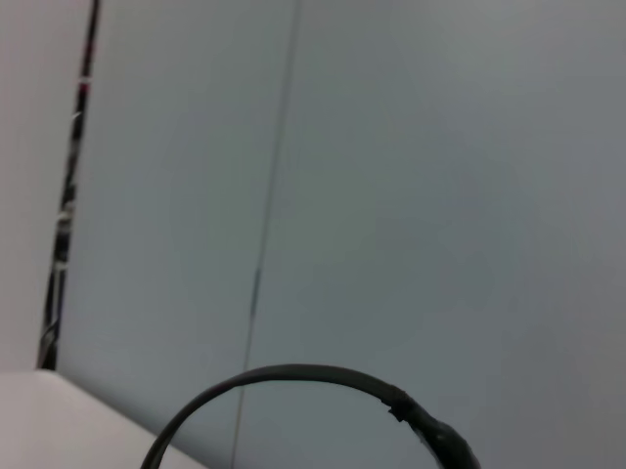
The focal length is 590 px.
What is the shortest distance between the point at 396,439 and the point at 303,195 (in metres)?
0.22

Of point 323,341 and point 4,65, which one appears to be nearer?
point 323,341

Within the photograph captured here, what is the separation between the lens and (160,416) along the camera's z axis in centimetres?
66.2

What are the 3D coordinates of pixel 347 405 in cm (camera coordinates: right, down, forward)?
(2.3, 14.0, 48.7)

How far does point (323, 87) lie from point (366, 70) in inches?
1.86

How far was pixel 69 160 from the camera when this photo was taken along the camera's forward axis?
798 mm

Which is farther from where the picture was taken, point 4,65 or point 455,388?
point 4,65

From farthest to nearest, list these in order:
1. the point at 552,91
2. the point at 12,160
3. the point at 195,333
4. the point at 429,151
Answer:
the point at 12,160 > the point at 195,333 > the point at 429,151 > the point at 552,91

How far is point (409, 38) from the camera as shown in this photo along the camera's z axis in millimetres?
461

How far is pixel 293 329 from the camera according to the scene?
0.53 metres

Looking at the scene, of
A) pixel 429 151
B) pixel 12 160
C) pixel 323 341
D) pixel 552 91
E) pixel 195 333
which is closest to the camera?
pixel 552 91

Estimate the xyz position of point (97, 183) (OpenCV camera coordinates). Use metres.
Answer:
(-0.287, -0.068, 0.771)

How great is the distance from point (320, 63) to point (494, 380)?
302mm

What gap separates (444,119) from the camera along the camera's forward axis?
17.17 inches

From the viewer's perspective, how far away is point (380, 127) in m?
0.48

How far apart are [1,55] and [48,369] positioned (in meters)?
0.43

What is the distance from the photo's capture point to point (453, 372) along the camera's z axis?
0.42m

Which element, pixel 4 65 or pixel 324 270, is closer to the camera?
pixel 324 270

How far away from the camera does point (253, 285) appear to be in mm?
571

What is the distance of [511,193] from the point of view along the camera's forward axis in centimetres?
39.9

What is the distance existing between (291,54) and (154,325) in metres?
0.34

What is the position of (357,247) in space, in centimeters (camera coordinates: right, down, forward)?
(3.1, 1.0, 48.6)

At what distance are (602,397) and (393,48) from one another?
0.957 ft
